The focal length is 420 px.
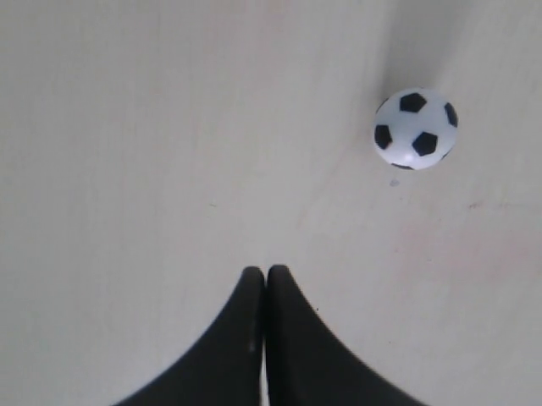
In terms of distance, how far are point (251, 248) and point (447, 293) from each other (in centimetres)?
12.9

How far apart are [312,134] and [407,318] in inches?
5.57

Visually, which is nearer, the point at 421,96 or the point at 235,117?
the point at 421,96

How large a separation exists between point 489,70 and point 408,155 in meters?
0.068

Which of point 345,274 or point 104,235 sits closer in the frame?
point 104,235

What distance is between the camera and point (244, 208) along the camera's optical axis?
21.3cm

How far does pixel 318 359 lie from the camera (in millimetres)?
73

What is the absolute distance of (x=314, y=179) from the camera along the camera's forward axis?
0.212 m

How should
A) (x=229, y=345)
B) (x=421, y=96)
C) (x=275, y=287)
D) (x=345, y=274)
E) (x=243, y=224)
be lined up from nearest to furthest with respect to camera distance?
1. (x=229, y=345)
2. (x=275, y=287)
3. (x=421, y=96)
4. (x=243, y=224)
5. (x=345, y=274)

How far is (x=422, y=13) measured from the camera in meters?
0.184

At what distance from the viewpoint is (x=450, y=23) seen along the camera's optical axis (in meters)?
0.188

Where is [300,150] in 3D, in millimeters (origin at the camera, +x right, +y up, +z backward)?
(15, 18, -203)

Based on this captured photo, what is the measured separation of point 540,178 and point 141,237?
0.217 metres

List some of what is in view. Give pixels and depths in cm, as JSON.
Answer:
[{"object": "soccer ball", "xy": [414, 130], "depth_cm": 16.9}]

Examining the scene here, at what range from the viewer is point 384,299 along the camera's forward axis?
254mm

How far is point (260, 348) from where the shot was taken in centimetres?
7.9

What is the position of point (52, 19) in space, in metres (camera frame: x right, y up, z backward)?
(-0.084, 0.065, -0.164)

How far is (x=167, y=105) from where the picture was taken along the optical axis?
184 mm
